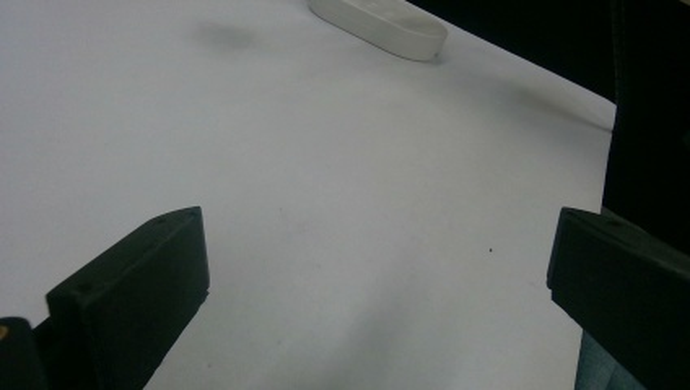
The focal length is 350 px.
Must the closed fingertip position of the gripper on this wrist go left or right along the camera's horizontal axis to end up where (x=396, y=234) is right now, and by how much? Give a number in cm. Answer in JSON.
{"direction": "right", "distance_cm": 2.0}

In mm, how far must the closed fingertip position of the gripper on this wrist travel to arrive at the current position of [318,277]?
72

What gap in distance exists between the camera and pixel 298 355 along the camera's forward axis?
14.5 centimetres

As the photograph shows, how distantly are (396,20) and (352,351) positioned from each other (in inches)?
14.50

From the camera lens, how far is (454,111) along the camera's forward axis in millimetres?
345

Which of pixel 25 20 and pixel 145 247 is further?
pixel 25 20

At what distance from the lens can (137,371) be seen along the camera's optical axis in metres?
0.064

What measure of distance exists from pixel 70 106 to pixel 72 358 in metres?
0.212

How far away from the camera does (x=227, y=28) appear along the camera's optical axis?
0.336m

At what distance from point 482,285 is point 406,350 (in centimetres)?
6.7

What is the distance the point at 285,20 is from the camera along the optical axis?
1.278 feet

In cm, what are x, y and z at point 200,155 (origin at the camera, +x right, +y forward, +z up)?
(-8.6, 21.0, 2.4)

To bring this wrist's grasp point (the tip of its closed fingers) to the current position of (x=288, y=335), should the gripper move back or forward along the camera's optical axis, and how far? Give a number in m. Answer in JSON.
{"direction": "forward", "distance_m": 0.036}

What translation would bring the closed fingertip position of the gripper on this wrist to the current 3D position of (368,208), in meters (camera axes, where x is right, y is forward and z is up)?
(0.005, 0.104, -0.001)

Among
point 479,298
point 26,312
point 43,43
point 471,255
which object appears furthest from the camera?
point 43,43

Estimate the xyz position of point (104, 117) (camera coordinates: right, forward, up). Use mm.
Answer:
(-144, 210, 47)

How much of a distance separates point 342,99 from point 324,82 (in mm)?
28

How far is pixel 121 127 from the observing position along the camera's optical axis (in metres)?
0.208

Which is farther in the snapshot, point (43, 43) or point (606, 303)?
point (43, 43)

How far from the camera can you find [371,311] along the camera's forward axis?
169mm

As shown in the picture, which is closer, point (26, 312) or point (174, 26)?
point (26, 312)

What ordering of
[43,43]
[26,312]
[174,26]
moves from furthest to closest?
[174,26]
[43,43]
[26,312]

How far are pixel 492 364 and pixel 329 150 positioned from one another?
160mm

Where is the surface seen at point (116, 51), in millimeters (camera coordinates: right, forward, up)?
(-170, 261, 108)

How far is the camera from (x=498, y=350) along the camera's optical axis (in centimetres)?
17.2

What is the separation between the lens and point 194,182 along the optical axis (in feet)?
0.637

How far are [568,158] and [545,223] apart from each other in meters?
0.123
